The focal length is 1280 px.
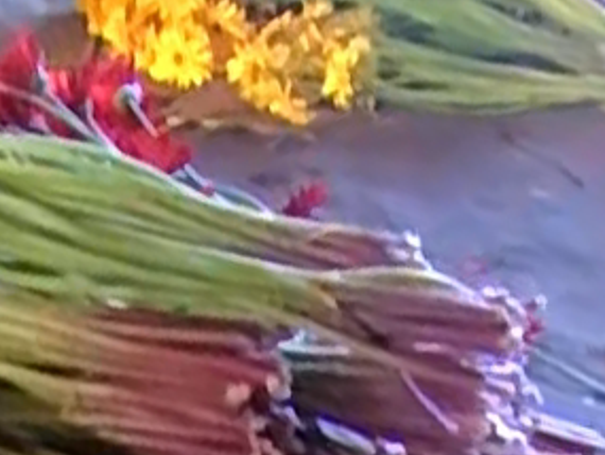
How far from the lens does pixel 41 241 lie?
2.195 ft

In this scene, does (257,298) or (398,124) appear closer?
(257,298)

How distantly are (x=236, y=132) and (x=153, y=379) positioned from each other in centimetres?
91.9

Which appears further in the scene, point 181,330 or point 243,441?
point 181,330

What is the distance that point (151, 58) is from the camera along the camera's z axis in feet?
5.57

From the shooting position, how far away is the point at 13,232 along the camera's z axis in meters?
0.68

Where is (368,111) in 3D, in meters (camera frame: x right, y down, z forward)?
(0.080, -0.141, 1.564)

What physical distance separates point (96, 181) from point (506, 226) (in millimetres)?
692

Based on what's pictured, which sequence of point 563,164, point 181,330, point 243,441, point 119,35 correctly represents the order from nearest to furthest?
point 243,441 < point 181,330 < point 563,164 < point 119,35

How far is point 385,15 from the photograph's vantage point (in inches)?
71.66

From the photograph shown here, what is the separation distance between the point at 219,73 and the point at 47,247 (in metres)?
1.03

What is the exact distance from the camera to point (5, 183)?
0.71 metres

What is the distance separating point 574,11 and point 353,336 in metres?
1.24

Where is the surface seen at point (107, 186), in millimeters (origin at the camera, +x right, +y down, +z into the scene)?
(-104, -22, 682)

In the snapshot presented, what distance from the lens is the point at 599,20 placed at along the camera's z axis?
1738 millimetres

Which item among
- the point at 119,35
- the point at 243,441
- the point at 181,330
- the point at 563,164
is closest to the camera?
the point at 243,441

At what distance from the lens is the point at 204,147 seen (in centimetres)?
148.7

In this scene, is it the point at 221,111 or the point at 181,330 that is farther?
the point at 221,111

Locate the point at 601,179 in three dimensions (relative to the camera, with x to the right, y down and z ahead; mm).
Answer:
(342, -55, 1482)

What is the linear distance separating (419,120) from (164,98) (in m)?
0.33

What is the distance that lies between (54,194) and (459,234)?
0.67m

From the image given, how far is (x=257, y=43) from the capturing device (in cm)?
161.1

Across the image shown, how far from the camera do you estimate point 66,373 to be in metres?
0.62
